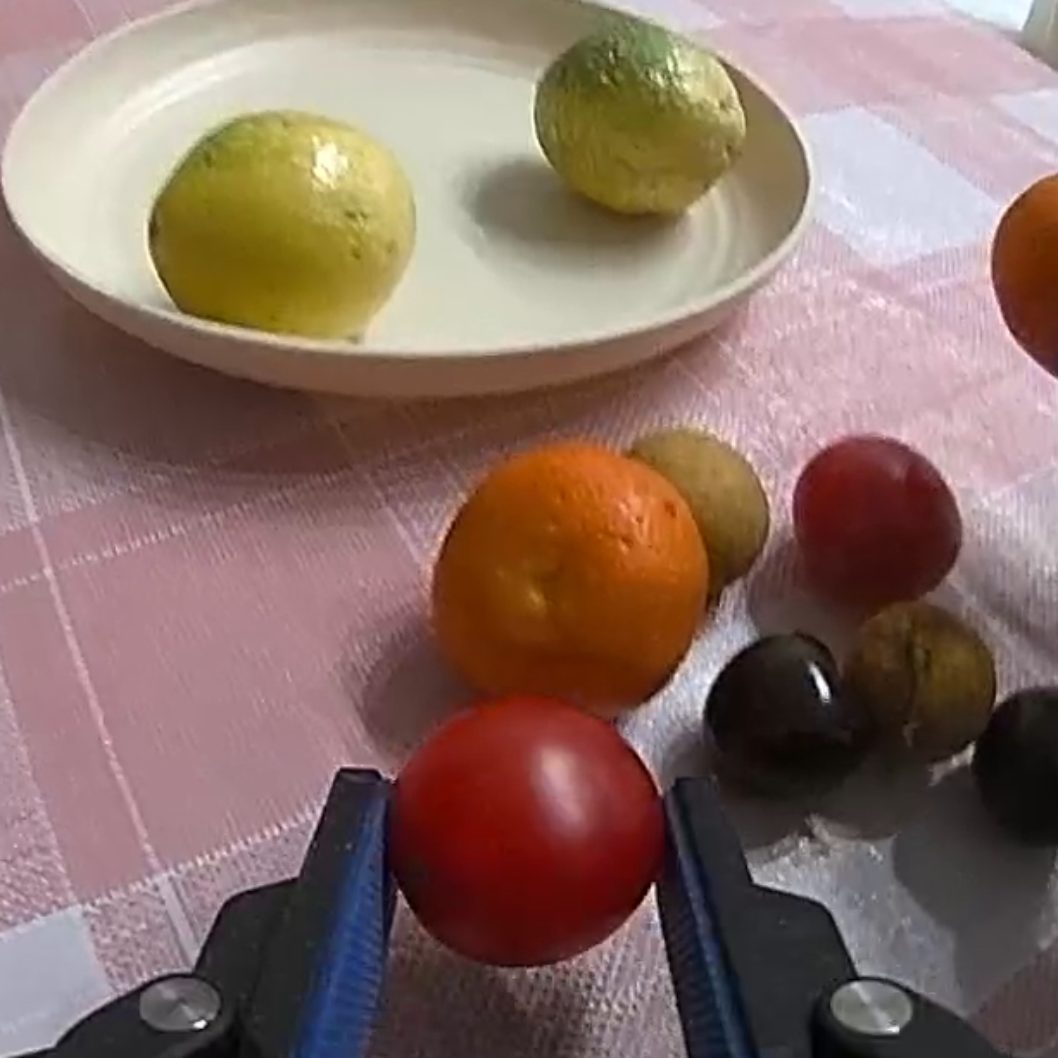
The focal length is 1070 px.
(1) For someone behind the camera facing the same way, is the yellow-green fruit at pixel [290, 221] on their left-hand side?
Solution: yes
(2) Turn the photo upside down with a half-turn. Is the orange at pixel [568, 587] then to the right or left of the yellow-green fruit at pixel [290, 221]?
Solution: left
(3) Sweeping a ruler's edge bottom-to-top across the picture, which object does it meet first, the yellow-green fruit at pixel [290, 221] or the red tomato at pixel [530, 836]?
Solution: the red tomato
